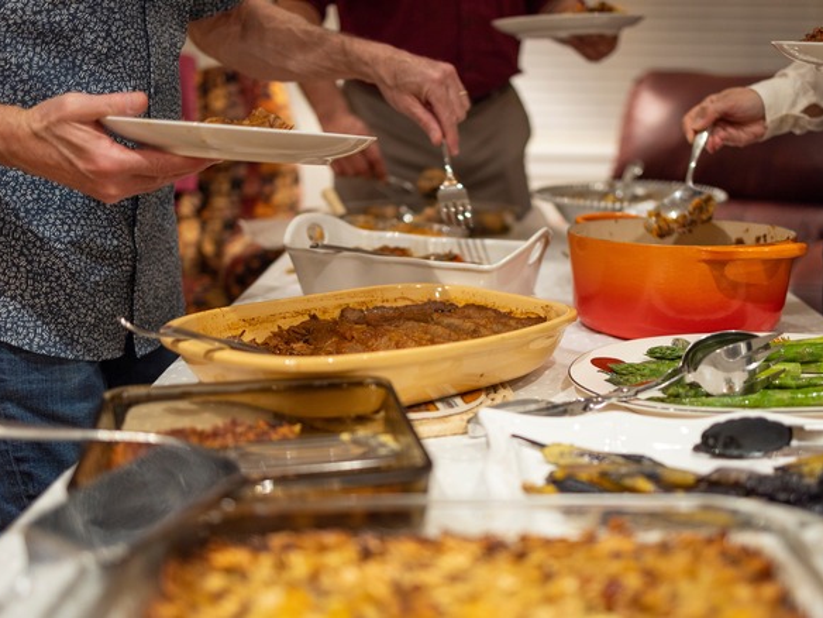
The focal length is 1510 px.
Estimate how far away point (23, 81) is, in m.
1.423
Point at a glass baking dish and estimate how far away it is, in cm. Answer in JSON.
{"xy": [296, 464], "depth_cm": 107.0}
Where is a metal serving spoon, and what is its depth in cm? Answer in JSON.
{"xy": [687, 370], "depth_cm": 129.9}
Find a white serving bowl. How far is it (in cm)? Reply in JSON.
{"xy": [409, 270], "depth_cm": 161.0}
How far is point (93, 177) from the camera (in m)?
1.291
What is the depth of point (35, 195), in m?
1.443
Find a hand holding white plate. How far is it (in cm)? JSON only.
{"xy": [237, 141], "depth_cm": 125.2}
